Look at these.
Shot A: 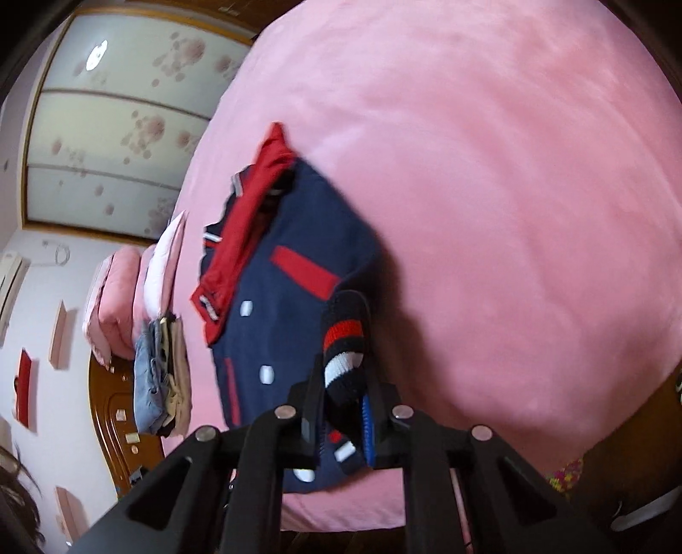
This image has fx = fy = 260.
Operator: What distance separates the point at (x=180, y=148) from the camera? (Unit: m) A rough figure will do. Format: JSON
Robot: {"value_m": 1.63}
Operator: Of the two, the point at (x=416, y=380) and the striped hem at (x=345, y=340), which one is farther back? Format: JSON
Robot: {"value": "point at (x=416, y=380)"}
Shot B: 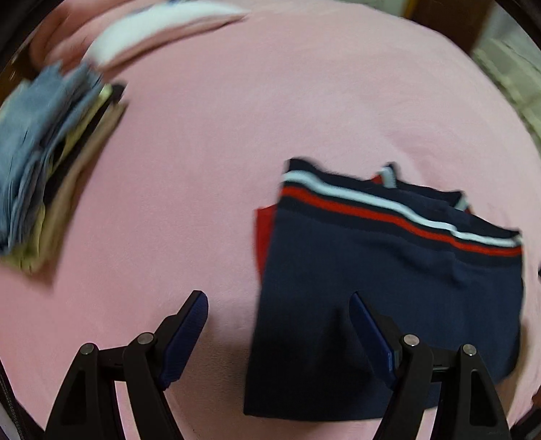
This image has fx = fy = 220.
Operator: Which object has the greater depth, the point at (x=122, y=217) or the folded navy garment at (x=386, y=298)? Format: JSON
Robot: {"value": "point at (x=122, y=217)"}
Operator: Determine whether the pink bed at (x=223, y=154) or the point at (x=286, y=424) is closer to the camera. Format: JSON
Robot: {"value": "point at (x=286, y=424)"}
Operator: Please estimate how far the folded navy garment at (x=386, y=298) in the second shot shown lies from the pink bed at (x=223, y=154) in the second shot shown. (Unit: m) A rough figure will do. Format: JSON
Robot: {"value_m": 0.19}
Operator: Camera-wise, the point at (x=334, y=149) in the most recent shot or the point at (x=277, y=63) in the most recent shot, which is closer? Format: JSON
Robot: {"value": "point at (x=334, y=149) in the most recent shot"}
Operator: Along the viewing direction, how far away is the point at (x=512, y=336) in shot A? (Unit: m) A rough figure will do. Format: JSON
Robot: {"value_m": 0.09}
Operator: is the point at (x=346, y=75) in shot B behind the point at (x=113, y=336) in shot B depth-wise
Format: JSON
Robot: {"value": true}
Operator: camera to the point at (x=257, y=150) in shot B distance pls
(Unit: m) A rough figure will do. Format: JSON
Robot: {"value_m": 0.21}
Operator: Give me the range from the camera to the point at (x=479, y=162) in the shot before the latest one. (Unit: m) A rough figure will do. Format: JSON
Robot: {"value_m": 0.11}
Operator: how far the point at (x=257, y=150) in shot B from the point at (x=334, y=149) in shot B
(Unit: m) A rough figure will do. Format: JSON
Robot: {"value_m": 0.08}
